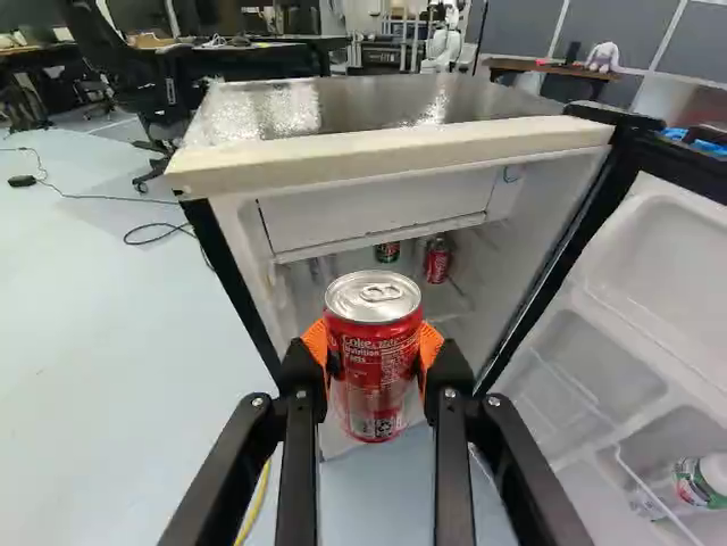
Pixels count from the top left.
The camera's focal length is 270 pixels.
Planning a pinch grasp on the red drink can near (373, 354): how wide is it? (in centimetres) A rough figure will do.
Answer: 5 centimetres
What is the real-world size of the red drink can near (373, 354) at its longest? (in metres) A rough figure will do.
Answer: Looks like 0.11 metres.
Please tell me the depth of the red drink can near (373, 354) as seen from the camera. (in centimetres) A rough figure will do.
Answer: Roughly 15 centimetres from the viewpoint.
